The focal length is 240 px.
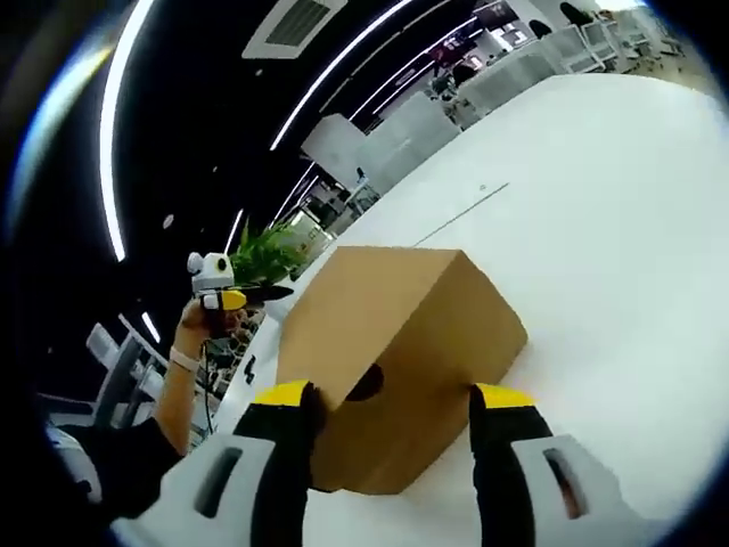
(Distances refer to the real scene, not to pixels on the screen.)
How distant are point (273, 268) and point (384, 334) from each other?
2.131 feet

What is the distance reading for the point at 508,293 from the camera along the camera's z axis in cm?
18.5

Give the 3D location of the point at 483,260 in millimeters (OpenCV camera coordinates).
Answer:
(107, -19, 238)

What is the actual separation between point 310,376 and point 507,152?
0.450 m

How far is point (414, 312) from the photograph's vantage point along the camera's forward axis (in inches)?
4.05

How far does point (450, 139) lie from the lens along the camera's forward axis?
2.658 ft

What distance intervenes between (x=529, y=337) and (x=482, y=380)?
5.0 cm

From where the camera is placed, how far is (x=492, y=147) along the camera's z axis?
1.366 feet

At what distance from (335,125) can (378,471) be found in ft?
19.476

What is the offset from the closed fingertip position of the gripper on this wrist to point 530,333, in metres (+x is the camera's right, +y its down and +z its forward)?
(0.094, -0.016, 0.017)

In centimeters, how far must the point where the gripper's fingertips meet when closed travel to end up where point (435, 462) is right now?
7.9

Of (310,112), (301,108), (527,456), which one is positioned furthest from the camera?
(310,112)

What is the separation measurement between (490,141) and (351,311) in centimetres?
52.1

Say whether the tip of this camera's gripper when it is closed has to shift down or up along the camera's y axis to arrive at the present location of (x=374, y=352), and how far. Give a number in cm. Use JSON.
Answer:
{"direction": "up", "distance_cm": 2.3}

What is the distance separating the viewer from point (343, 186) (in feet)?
17.404

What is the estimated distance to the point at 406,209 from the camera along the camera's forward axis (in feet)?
1.917

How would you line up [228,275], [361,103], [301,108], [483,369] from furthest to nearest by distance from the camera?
1. [361,103]
2. [301,108]
3. [228,275]
4. [483,369]

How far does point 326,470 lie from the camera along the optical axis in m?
0.096

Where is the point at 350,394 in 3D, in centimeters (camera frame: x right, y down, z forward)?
(-1.4, 5.1, 9.6)

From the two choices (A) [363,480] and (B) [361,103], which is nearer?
(A) [363,480]

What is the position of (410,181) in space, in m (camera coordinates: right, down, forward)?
(0.095, -0.326, 0.764)

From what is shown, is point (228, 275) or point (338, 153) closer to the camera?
point (228, 275)

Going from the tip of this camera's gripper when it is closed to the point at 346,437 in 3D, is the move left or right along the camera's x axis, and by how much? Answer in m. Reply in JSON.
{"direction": "left", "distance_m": 0.029}

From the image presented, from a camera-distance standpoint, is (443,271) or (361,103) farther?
(361,103)

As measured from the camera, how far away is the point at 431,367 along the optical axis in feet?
0.363

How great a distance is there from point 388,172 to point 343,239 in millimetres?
361

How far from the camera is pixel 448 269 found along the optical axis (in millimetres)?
107
